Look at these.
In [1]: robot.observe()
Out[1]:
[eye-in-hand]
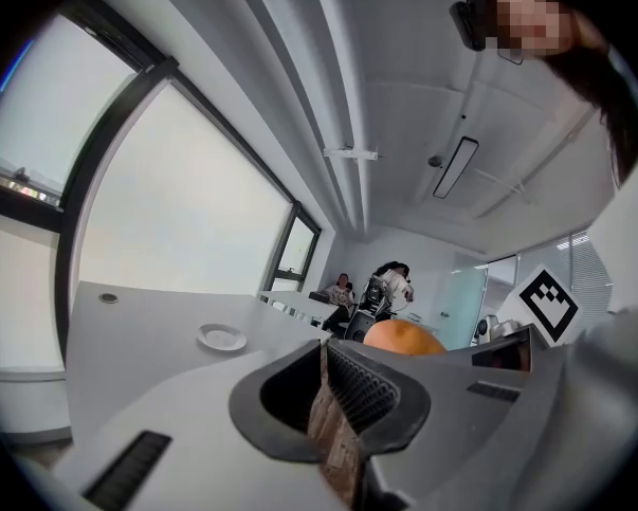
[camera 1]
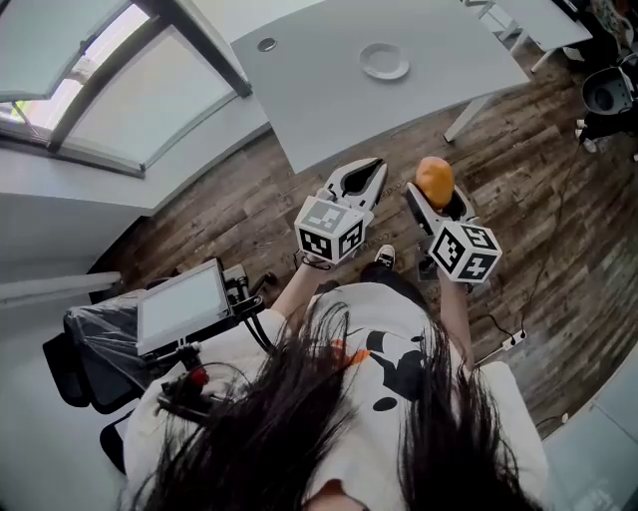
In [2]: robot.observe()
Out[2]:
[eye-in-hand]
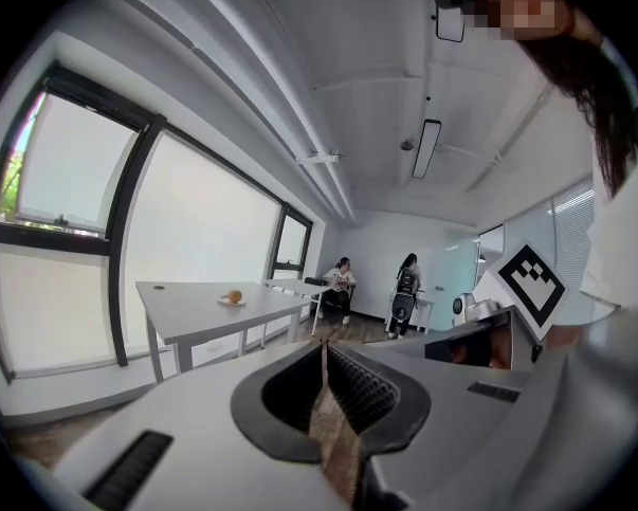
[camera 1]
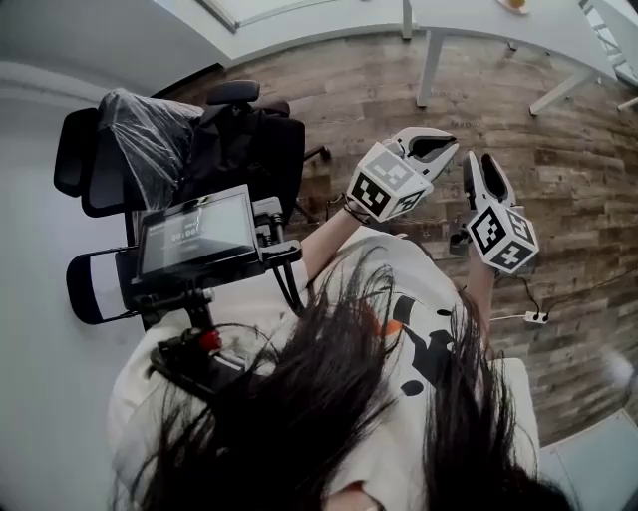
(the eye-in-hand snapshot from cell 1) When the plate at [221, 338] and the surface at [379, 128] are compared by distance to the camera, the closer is the plate at [221, 338].
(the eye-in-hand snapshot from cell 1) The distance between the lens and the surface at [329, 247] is 2.46 m.
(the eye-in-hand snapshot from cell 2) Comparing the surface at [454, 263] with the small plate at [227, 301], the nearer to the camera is the small plate at [227, 301].
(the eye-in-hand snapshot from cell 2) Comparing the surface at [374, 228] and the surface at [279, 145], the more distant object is the surface at [374, 228].
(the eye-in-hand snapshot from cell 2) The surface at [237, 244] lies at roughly 1.38 m from the camera.
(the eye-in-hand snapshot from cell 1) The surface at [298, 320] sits 0.81 m from the camera.
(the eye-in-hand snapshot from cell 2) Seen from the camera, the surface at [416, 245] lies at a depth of 2.89 m.
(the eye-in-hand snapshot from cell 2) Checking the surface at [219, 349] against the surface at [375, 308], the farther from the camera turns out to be the surface at [375, 308].
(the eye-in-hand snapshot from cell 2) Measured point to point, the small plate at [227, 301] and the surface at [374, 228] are 3.01 m apart.
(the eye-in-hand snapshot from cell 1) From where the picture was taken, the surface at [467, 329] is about 2.20 m away.
